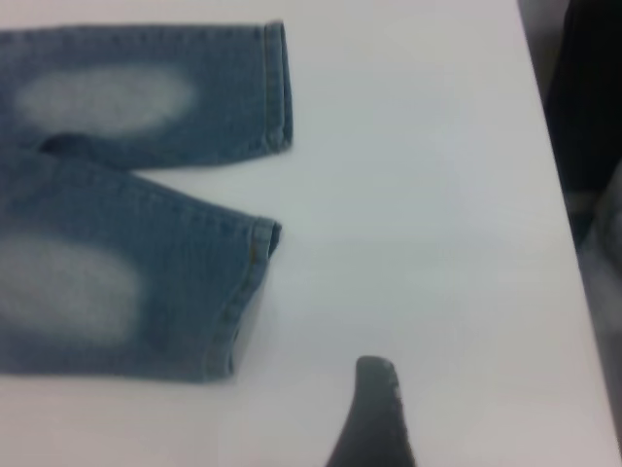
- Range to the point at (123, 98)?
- 0.559 m.
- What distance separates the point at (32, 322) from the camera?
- 0.443 m.
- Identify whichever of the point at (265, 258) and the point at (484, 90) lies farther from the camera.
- The point at (484, 90).
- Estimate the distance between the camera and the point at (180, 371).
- 0.415 m.
